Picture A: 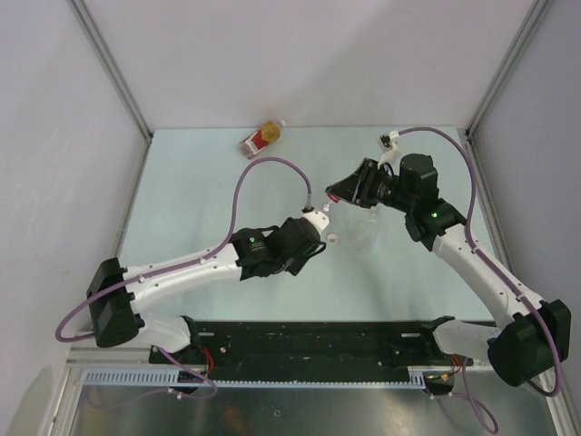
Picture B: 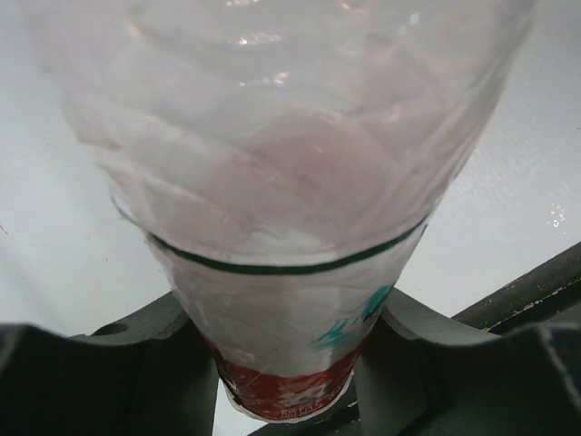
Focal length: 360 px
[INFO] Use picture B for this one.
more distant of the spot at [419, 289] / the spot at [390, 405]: the spot at [419, 289]
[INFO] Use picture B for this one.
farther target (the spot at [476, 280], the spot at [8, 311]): the spot at [8, 311]
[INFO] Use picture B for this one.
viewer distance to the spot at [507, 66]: 24.8 centimeters
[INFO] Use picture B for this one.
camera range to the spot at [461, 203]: 26.8 centimeters
